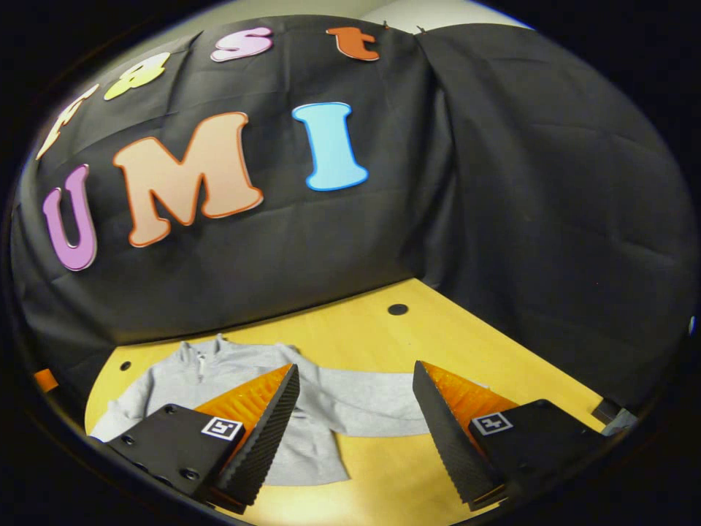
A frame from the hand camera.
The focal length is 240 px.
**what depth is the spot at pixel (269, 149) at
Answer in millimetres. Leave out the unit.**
521

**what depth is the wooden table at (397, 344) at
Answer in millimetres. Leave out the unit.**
453

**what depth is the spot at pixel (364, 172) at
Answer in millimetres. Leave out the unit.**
641

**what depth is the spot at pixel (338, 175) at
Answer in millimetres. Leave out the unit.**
613

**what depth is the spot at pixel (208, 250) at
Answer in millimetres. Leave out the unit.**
503

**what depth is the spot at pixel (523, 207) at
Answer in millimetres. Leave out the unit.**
591

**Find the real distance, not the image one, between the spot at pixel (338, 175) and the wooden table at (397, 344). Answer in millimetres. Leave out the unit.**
513

